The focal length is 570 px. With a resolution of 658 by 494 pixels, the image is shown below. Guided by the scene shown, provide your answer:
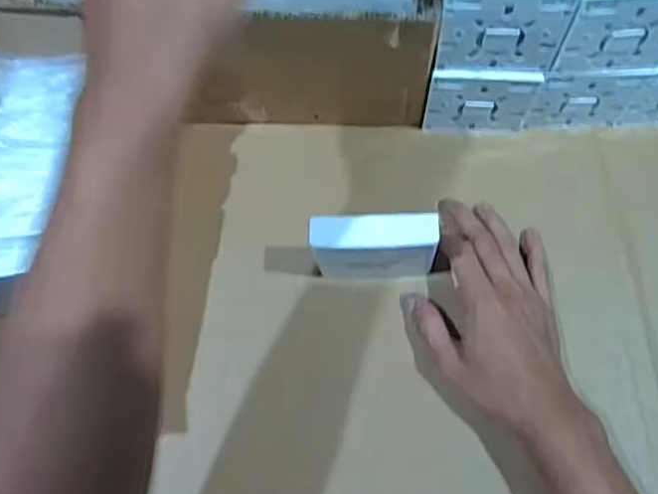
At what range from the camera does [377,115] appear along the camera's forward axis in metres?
0.472

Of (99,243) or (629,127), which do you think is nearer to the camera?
(99,243)

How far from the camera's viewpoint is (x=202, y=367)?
44.9cm

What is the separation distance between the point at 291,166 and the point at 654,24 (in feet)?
0.972

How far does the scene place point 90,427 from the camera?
0.840ft

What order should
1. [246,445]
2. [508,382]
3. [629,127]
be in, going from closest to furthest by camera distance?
[508,382], [246,445], [629,127]

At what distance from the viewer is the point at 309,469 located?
1.402 ft

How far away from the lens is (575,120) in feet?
1.560

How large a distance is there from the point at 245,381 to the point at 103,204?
24.0 cm

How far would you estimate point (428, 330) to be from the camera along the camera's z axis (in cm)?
42.1

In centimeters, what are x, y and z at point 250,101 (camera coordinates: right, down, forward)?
(-6.2, -12.1, 47.3)

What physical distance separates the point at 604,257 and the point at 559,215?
51 millimetres

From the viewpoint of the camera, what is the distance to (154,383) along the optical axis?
0.277 m

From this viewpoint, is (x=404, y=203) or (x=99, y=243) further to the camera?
(x=404, y=203)

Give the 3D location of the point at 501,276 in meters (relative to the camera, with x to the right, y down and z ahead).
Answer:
(0.126, 0.021, 0.408)

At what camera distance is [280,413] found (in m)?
0.441

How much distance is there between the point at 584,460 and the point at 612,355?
11.9cm

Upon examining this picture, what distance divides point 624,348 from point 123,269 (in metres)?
0.372

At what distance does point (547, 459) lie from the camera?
0.363 meters

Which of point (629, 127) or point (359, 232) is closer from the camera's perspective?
point (359, 232)

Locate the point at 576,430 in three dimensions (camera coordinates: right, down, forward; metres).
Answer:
(0.159, 0.115, 0.364)

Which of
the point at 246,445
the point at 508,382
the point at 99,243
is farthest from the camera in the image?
the point at 246,445

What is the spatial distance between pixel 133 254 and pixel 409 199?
27.2 cm
